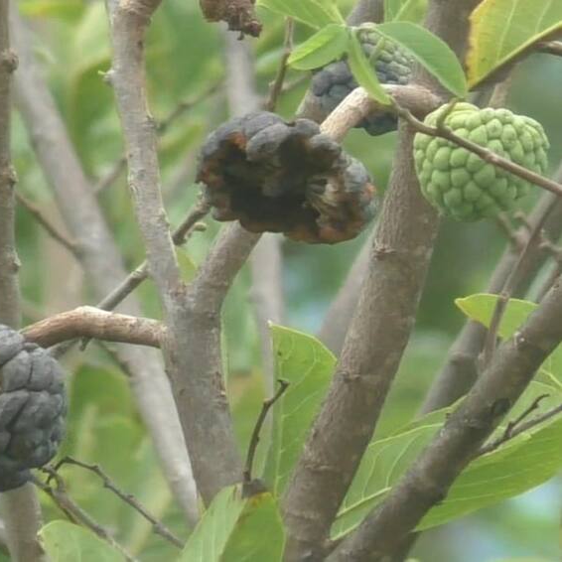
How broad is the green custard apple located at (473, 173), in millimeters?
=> Somewhere near 62 millimeters.
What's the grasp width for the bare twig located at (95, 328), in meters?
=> 0.014 meters wide.
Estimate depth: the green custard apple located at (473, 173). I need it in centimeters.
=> The depth is 109.8 centimeters.
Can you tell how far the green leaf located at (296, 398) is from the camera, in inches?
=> Its depth is about 48.7 inches.
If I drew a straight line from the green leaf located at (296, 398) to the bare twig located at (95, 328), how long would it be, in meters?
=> About 0.137 meters, straight-line.
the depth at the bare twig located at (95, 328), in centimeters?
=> About 115.1 centimeters.
